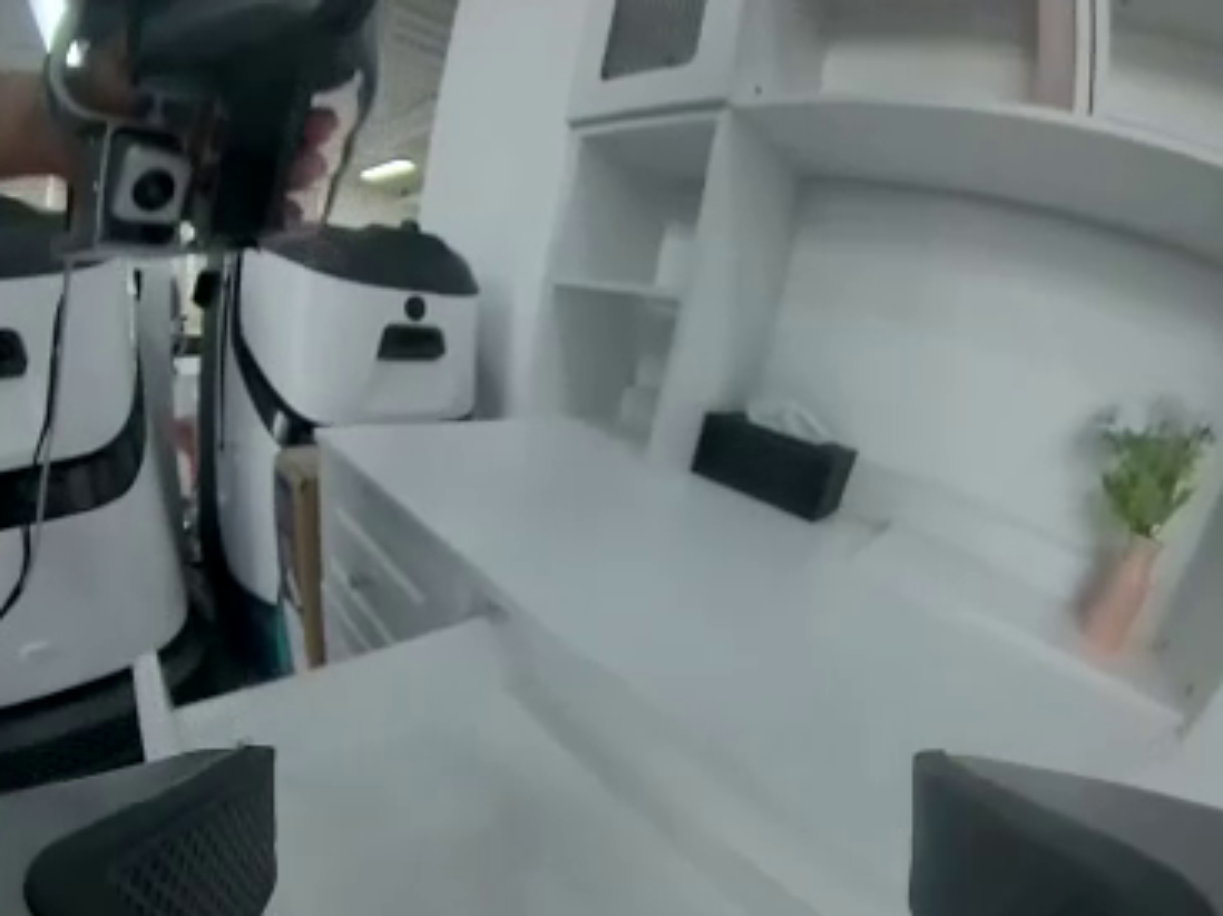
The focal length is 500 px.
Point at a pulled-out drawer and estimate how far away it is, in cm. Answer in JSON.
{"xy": [529, 860], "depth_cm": 28.8}
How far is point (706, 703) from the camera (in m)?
0.294
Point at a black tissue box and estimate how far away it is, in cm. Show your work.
Pixel: (773, 463)
Edge pixels: (696, 441), (842, 488)
Size in pixels = sqrt((842 - 696)^2 + (488 - 441)^2) = 153 px
True size ≈ 21.9 cm
Distance from the camera = focal length * true size / size in pixels = 500 * 21.9 / 153 = 71.6 cm
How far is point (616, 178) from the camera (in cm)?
76.6
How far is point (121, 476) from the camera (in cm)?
63.0
